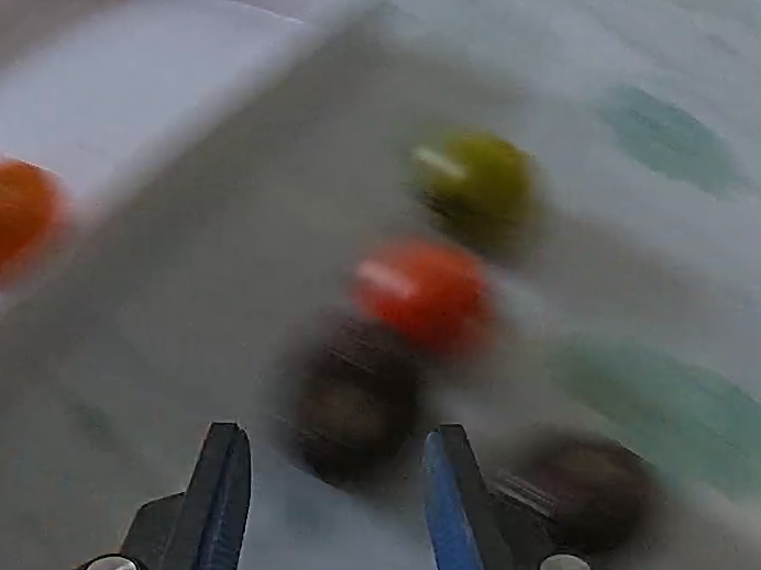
The physical width of the green tomato @ (476, 182) comes out to 3 cm.
The distance between the lens and the red tomato @ (415, 286) is 17 cm.
A straight line from the red tomato @ (415, 286) to the green tomato @ (476, 182) would be 4 cm long.
